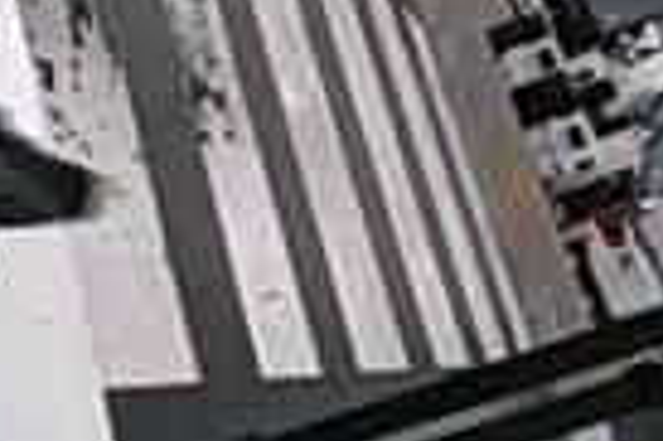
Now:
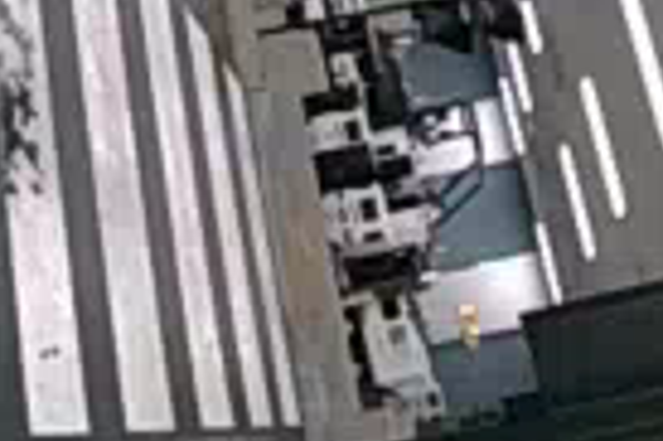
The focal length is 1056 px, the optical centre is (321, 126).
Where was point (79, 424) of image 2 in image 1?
[310, 366]
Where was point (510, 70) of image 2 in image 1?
out of view
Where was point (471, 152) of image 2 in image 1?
out of view
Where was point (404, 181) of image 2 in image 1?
[608, 105]
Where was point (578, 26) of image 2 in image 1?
out of view
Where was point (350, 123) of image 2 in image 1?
[542, 53]
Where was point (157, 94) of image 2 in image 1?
[338, 38]
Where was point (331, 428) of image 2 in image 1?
hidden
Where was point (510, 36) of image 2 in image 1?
out of view
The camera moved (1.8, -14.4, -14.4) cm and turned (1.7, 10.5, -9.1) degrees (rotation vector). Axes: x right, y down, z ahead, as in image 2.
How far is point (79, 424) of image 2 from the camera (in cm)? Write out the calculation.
Same point in image 1: (310, 366)
Lens distortion: small
Without the rotation = (310, 366) rotated by (-1.7, -10.5, 9.1) degrees = (72, 384)
Parallax in y = 384 - 424 = -40 px
Pixels from centre = 384 - 126 = 258 px
Depth = (focal length × move down - pixels from centre × move ahead) / parallax = (1056 × (-14.4) - 258 × (-14.4)) / (-40) = (-15206.4 - (-3715.2)) / (-40) = -11491.2 / (-40) = 287.3 cm
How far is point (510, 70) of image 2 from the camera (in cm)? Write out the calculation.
Same point in image 1: out of view, so can't triangulate
Estimated depth ≈ 763.2 cm
